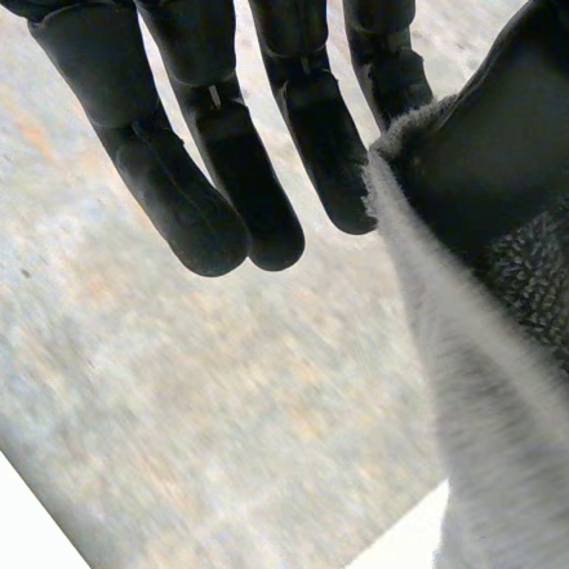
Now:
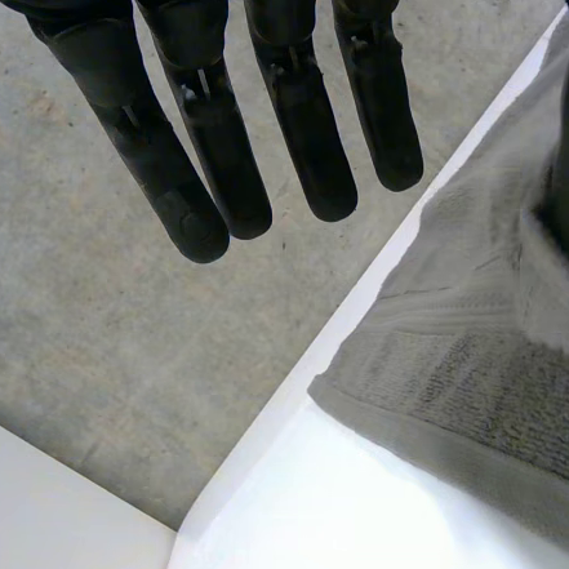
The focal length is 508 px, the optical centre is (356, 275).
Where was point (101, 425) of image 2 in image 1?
[158, 551]
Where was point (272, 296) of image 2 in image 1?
[378, 452]
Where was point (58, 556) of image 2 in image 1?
out of view
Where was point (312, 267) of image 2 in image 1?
[428, 431]
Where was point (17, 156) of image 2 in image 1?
[166, 248]
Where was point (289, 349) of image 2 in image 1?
[381, 516]
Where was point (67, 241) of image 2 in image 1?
[186, 343]
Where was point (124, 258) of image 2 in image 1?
[236, 374]
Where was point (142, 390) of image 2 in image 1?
[213, 522]
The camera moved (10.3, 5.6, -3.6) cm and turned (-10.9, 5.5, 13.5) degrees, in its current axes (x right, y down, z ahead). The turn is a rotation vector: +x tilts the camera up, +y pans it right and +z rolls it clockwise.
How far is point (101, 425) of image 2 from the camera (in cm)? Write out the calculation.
Match in image 1: (158, 551)
Lens distortion: small
Corrected for the turn = (158, 551) rotated by (10.9, -5.5, -13.5) degrees = (177, 485)
Parallax in x = 177 - 101 = 76 px
Pixels from centre = 177 - 356 = -179 px
Depth = (focal length · move right - pixels from centre · move ahead) / parallax = (508 · 10.3 - (-179) · (-3.6)) / 76 = (5232.4 - 644.4) / 76 = 4588 / 76 = 60.4 cm
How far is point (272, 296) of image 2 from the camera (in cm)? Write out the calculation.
Match in image 1: (378, 452)
Lens distortion: small
Corrected for the turn = (378, 452) rotated by (10.9, -5.5, -13.5) degrees = (357, 346)
Parallax in x = 357 - 272 = 85 px
Pixels from centre = 357 - 356 = 1 px
Depth = (focal length · move right - pixels from centre · move ahead) / parallax = (508 · 10.3 - 1 · (-3.6)) / 85 = (5232.4 - (-3.6)) / 85 = 5236 / 85 = 61.6 cm
